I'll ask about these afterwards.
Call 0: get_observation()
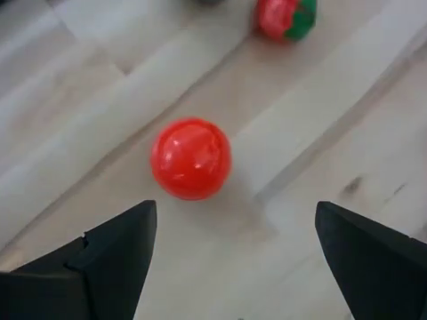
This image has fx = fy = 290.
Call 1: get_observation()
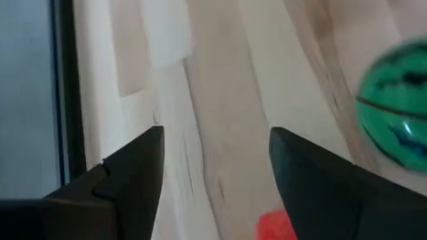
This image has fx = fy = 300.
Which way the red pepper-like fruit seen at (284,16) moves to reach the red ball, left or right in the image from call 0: left.
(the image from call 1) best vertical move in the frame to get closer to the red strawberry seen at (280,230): down
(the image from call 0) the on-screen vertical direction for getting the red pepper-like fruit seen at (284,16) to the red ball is down
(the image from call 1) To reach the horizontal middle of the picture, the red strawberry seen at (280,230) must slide left.
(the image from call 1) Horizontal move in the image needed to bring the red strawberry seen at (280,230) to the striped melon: right.
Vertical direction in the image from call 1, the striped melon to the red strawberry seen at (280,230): down.
